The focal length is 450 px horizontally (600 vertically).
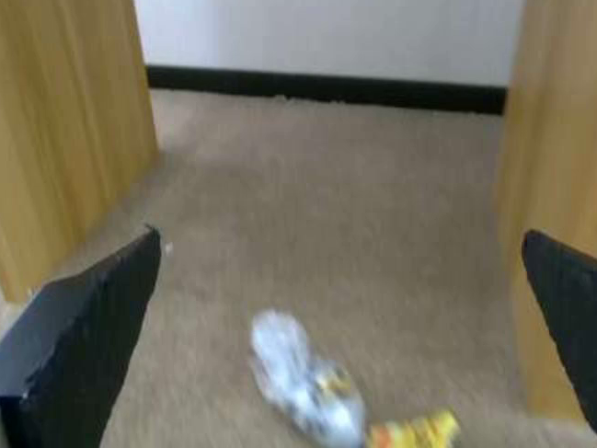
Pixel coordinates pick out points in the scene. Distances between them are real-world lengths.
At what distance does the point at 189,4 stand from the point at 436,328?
85.1 cm

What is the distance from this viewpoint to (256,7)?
108.3cm

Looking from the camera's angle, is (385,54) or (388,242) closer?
(388,242)

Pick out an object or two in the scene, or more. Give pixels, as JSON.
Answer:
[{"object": "silver wrapper", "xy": [307, 386]}]

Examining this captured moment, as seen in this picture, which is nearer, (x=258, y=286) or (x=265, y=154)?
(x=258, y=286)

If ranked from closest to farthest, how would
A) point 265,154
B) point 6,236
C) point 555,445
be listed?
point 555,445, point 6,236, point 265,154

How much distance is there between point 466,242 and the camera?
2.482ft

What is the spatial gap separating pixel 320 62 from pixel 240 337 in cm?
63.2

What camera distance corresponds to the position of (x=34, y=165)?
28.26 inches

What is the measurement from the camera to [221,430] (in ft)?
1.744

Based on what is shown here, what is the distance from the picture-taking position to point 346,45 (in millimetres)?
1061

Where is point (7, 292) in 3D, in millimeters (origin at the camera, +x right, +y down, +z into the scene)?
(-444, 79, 691)

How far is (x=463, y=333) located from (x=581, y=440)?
170 mm

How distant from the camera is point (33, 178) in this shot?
2.361 ft

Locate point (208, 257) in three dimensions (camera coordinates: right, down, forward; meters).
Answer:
(-0.147, 0.042, 0.746)

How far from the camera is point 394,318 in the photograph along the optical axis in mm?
648

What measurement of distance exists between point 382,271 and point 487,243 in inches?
7.66

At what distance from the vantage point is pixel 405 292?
0.682 meters
